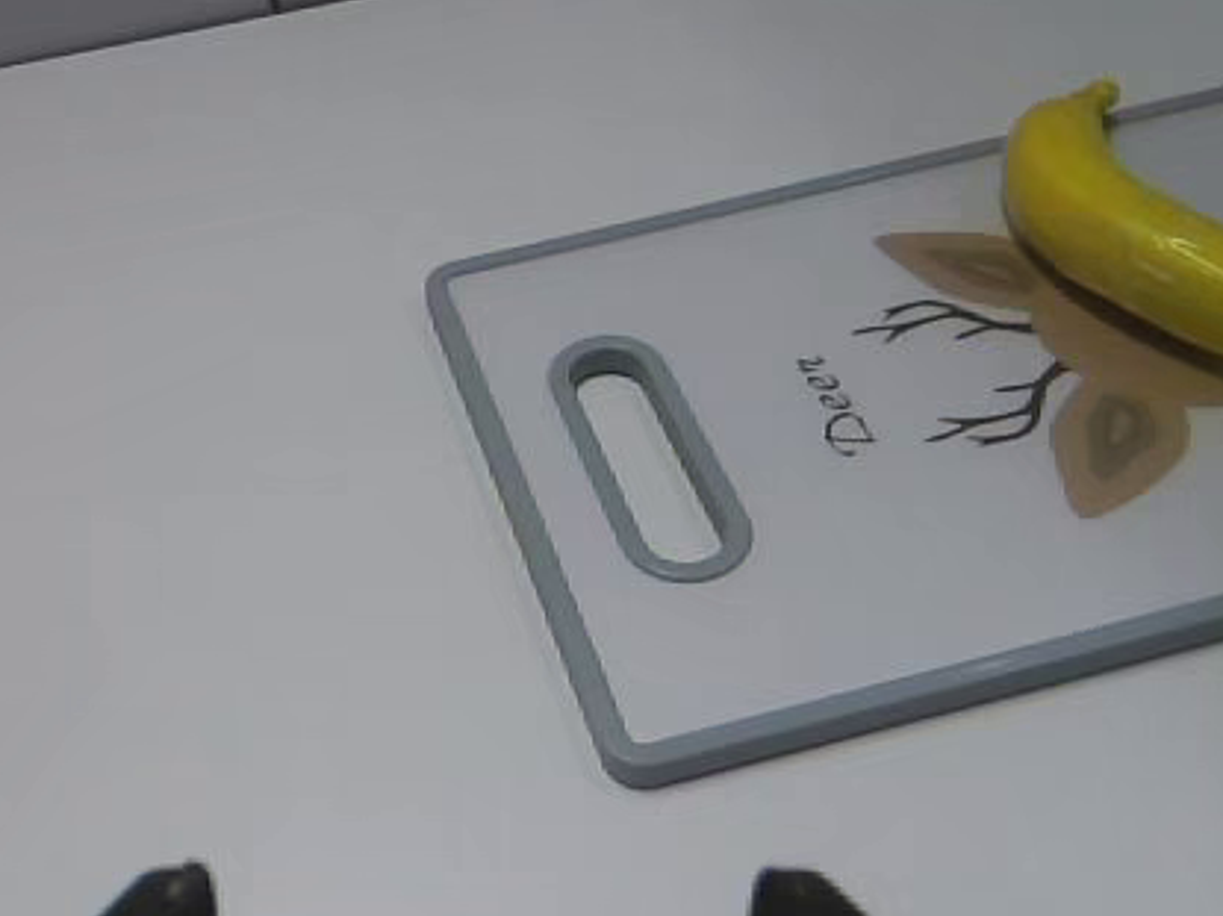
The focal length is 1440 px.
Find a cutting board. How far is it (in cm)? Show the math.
Position in the image: (968, 487)
Edges: (517, 534), (1209, 361)
Apparent size = √((1209 - 517)² + (534 - 361)²) = 713 px
Physical size ≈ 22.9 cm
Distance from the camera = focal length · physical size / apparent size = 1440 · 22.9 / 713 = 46.2 cm
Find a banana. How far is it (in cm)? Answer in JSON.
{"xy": [1180, 269], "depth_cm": 44.8}
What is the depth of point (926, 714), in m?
0.397
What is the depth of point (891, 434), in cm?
45.6
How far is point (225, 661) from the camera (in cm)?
42.7
